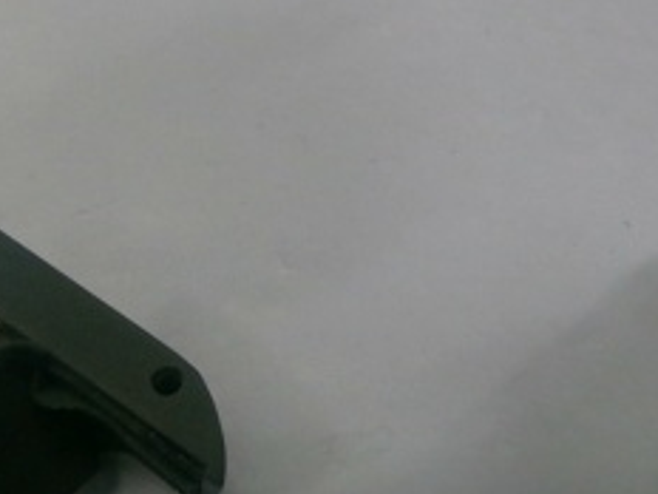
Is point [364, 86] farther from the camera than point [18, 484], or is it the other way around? Point [364, 86]
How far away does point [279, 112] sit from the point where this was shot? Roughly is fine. 11 cm
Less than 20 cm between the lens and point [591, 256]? Yes
